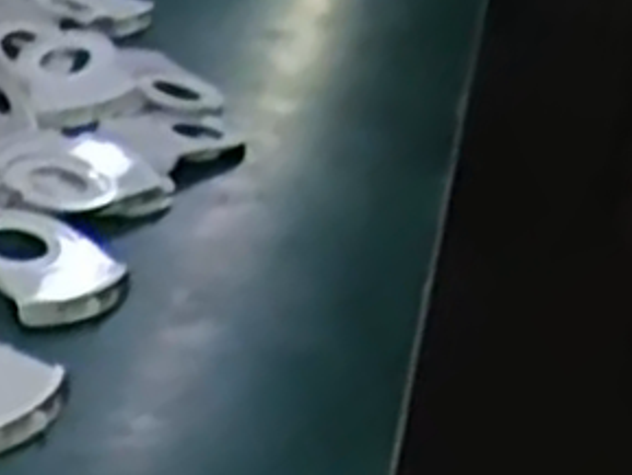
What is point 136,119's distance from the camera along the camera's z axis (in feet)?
2.610

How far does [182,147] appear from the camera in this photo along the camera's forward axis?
780 millimetres

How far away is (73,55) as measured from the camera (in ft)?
2.757

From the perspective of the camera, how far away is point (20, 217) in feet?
2.231

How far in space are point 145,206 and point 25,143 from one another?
7.2 centimetres

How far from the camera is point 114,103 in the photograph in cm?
80.3

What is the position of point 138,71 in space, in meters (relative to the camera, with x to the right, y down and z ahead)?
(-0.098, -0.092, 0.839)

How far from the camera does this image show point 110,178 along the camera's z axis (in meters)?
0.717

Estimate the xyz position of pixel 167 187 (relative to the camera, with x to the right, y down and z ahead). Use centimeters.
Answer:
(-7.1, -2.4, 72.9)

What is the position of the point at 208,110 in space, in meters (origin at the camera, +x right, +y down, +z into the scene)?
(-0.058, -0.069, 0.825)

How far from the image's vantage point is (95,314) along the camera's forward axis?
644 millimetres

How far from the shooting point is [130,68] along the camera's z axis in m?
0.834

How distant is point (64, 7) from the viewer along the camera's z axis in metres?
0.924
